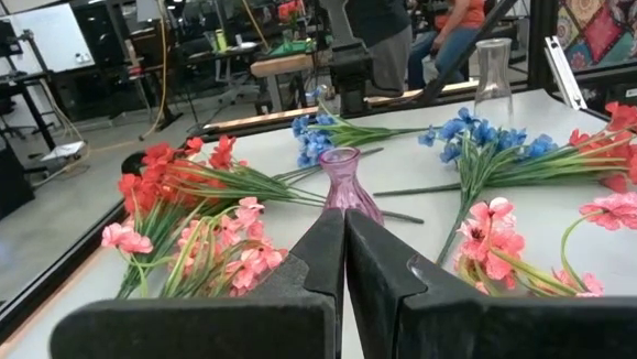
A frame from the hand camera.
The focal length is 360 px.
- Before grasping the pink blossom @ (x=622, y=206), does the gripper need to go left?
- No
- How much more forward travel do the fingers need to be level with the pink blossom @ (x=622, y=206), in mm?
- About 137 millimetres, forward only.
- How far ahead, along the approach direction, is the purple vase @ (x=348, y=197) from the gripper fingers, in mm?
- About 195 millimetres.
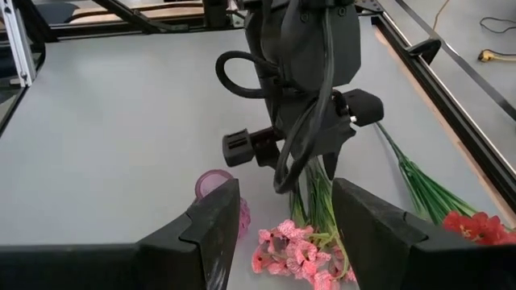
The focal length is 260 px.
- Before grasping the small pink sprig @ (x=287, y=254), does the gripper need to go left?
- No
- How much more forward travel do the fingers need to be level with the small pink sprig @ (x=287, y=254), in mm?
- About 130 millimetres, forward only.
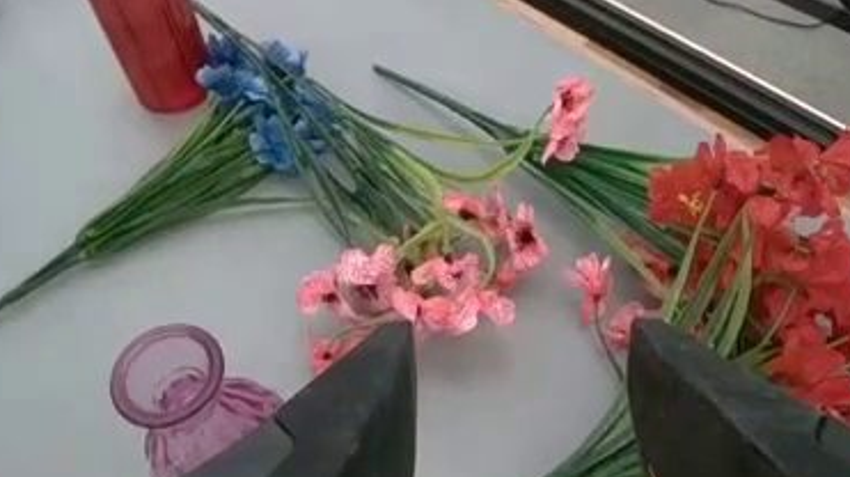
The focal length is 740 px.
- Before grasping the pink blossom @ (x=592, y=269), does the gripper need to go left?
- No
- How much more forward travel do the fingers need to be level with the pink blossom @ (x=592, y=269), in mm?
- About 241 millimetres, forward only.
